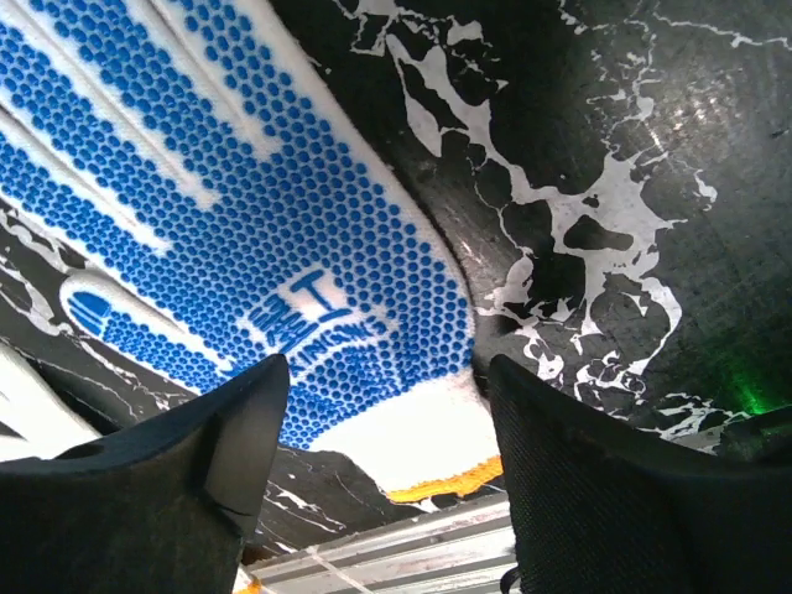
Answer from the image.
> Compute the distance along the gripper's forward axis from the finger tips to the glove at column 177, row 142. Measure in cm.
About 3.6cm
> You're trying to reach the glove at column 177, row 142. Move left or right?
Left
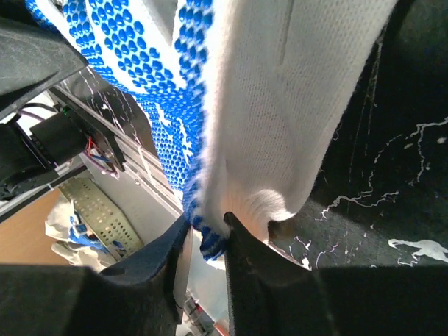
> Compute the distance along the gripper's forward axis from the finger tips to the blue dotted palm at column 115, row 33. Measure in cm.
About 1.3cm
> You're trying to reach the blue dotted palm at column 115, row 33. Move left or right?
Left
